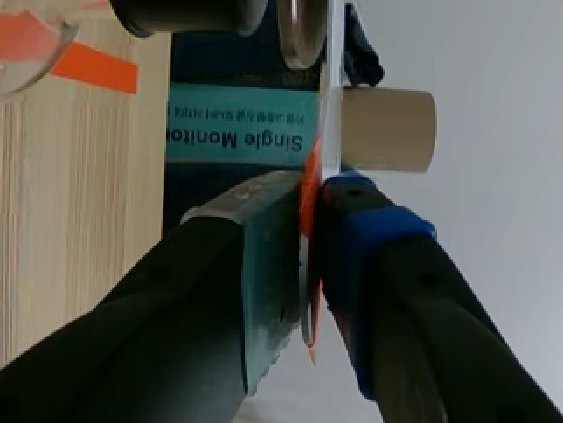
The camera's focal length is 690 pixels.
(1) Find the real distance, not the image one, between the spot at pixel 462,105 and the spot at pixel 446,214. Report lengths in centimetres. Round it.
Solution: They're about 28 centimetres apart.
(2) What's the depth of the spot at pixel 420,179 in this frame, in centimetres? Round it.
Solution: Maybe 129 centimetres.
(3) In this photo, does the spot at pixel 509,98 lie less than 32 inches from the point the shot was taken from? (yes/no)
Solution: No
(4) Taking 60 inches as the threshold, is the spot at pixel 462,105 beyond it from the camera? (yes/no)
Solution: No
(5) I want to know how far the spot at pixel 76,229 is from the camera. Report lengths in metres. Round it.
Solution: Approximately 0.39 metres.
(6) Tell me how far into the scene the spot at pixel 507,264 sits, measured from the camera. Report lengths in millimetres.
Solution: It's 1437 millimetres away.
